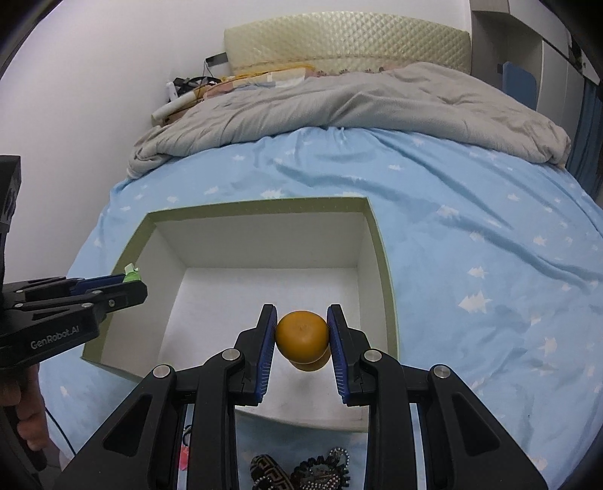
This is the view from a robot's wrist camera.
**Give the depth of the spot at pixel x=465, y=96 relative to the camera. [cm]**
around 56.3 centimeters

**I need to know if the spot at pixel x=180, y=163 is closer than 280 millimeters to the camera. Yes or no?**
no

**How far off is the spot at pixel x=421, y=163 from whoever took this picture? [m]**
around 0.400 meters

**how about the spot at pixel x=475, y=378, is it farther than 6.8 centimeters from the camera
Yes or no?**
yes

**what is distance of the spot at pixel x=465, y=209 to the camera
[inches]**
around 11.8 inches

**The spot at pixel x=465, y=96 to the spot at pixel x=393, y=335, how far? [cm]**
around 98.1 centimeters

